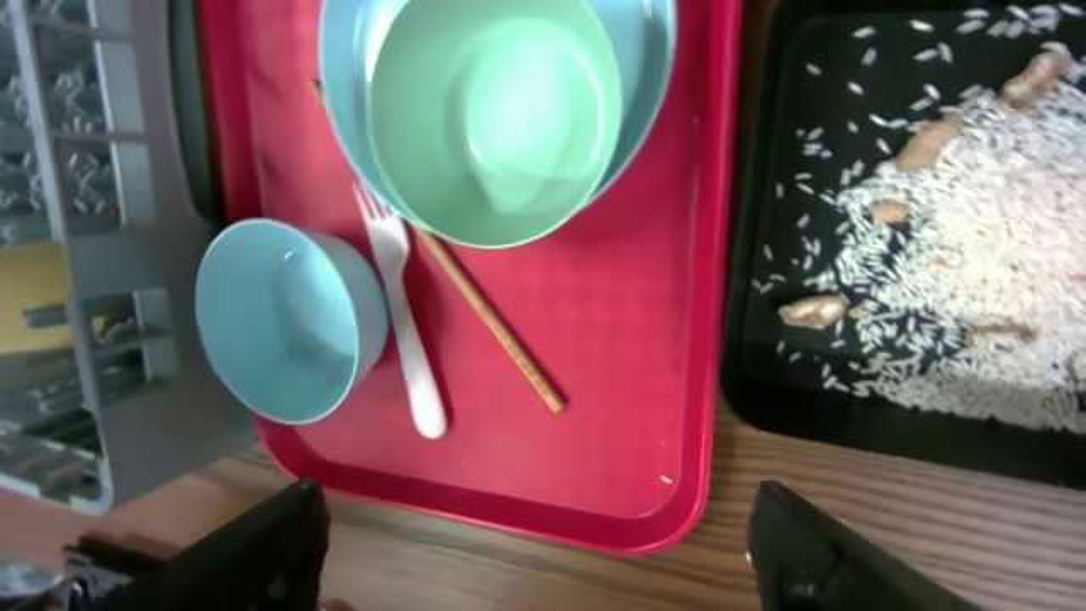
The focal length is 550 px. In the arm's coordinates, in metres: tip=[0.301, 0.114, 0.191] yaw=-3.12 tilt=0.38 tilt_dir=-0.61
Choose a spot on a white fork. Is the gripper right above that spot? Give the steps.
White fork: at (386, 229)
Where the gripper would land: (660, 297)
Offset right in the image ≈ -0.158 m
Offset up in the image ≈ 0.030 m
Image right, in the arm's axes = (cos(yaw), sin(yaw)) = (cos(-3.12), sin(-3.12)) = (-1.000, -0.022)
Image up, in the arm's axes = (-sin(yaw), cos(yaw)) = (0.022, -1.000)
Move = offset right × image right + offset up × image up = -0.158 × (-1.000, -0.022) + 0.030 × (0.022, -1.000) = (0.159, -0.027) m
New position = tip + move = (0.301, 0.114) + (0.159, -0.027) = (0.460, 0.087) m
Length of the move = √(0.159² + (-0.027)²) = 0.161 m
Lined up (within 0.02 m)? 0.161 ≥ 0.02, so no
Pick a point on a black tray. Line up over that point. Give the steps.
Black tray: at (774, 392)
Where the gripper would land: (660, 297)
Offset right in the image ≈ 0.057 m
Offset up in the image ≈ -0.041 m
Image right, in the arm's axes = (cos(yaw), sin(yaw)) = (cos(-3.12), sin(-3.12)) = (-1.000, -0.022)
Image up, in the arm's axes = (-sin(yaw), cos(yaw)) = (0.022, -1.000)
Move = offset right × image right + offset up × image up = 0.057 × (-1.000, -0.022) + (-0.041) × (0.022, -1.000) = (-0.058, 0.040) m
New position = tip + move = (0.301, 0.114) + (-0.058, 0.040) = (0.243, 0.154) m
Length of the move = √((-0.058)² + 0.040²) = 0.070 m
Lined up before the move (within 0.02 m)? 0.070 ≥ 0.02, so no
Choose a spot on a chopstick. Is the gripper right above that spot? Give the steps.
Chopstick: at (530, 374)
Where the gripper would land: (660, 297)
Offset right in the image ≈ -0.069 m
Offset up in the image ≈ -0.048 m
Image right, in the arm's axes = (cos(yaw), sin(yaw)) = (cos(-3.12), sin(-3.12)) = (-1.000, -0.022)
Image up, in the arm's axes = (-sin(yaw), cos(yaw)) = (0.022, -1.000)
Move = offset right × image right + offset up × image up = -0.069 × (-1.000, -0.022) + (-0.048) × (0.022, -1.000) = (0.068, 0.050) m
New position = tip + move = (0.301, 0.114) + (0.068, 0.050) = (0.369, 0.164) m
Length of the move = √(0.068² + 0.050²) = 0.084 m
Lined up (within 0.02 m)? 0.084 ≥ 0.02, so no
